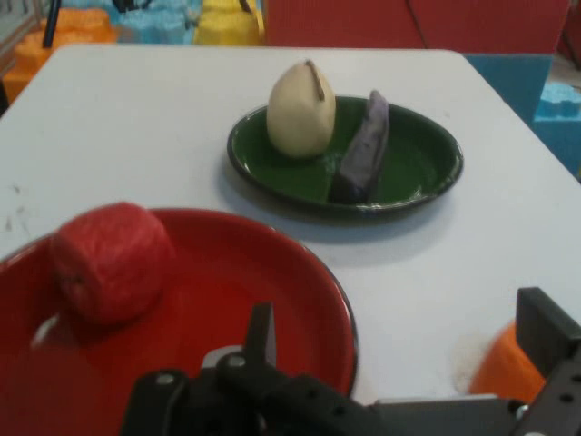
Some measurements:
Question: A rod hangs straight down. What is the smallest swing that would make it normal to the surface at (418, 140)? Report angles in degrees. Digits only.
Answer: 48

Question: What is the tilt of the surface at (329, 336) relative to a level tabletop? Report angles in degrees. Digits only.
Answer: 56

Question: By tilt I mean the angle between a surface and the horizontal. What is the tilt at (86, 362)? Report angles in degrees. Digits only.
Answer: 1

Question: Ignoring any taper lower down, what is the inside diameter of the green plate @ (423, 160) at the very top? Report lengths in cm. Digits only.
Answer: 20.3

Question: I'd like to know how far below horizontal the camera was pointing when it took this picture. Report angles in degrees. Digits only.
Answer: 36

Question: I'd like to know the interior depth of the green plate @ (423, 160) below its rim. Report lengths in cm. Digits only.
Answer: 3.0

